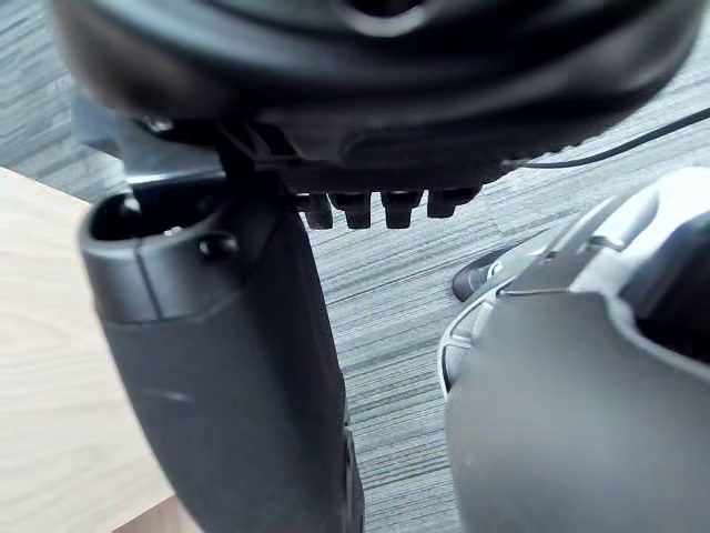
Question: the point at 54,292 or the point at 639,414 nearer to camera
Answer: point at 639,414

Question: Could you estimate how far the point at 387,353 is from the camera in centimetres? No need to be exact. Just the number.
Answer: 58

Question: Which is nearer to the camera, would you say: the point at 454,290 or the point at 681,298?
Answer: point at 681,298

